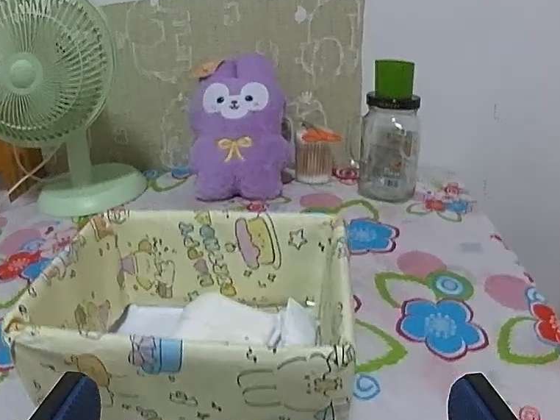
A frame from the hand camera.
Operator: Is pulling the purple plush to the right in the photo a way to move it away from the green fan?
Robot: Yes.
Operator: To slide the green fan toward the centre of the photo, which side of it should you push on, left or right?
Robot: Left.
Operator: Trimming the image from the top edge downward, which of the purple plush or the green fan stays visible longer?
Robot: The purple plush.
